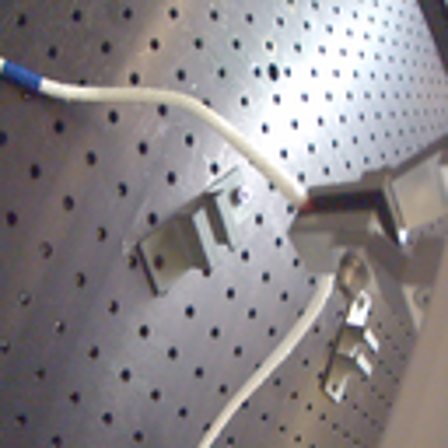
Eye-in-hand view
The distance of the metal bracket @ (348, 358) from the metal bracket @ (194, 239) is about 19 cm.
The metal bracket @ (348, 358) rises 3 cm from the table.
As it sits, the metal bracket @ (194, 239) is 3 cm tall.
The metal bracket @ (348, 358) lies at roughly 33 cm from the camera.
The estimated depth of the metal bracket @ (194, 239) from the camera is 23 cm.
